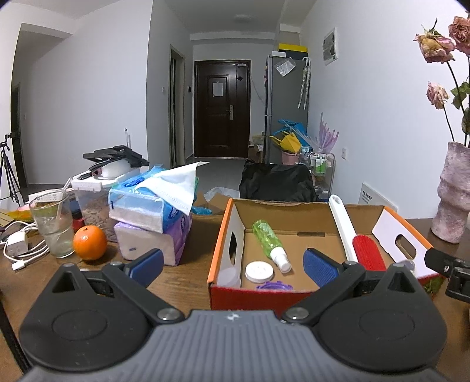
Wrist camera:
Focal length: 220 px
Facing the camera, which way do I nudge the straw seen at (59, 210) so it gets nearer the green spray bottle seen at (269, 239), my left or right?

left

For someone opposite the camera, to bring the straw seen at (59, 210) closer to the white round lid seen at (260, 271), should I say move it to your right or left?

left

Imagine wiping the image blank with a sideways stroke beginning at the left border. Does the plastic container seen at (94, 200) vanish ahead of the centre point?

yes

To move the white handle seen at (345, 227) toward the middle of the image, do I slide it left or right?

left

